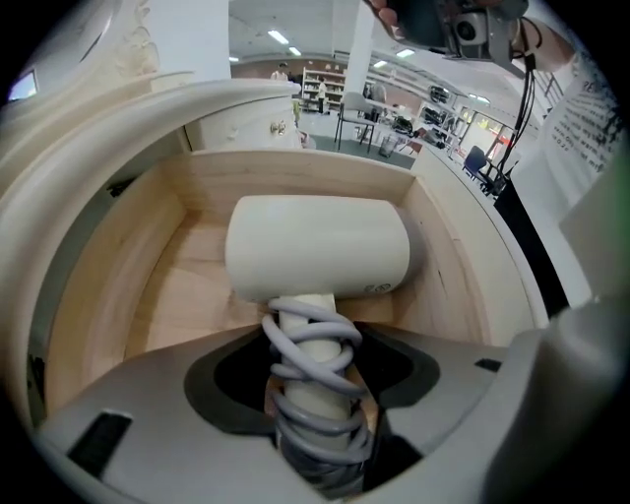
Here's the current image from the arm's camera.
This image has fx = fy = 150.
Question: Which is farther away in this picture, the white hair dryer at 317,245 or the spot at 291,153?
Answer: The spot at 291,153.

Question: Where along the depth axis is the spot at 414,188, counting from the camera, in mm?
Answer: About 107 millimetres.

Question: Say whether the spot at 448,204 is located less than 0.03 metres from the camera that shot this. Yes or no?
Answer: No.

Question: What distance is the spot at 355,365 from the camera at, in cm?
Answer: About 7.8 centimetres.

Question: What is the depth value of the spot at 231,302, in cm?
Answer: About 11.0 centimetres.

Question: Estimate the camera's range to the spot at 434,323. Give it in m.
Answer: About 0.072 metres.

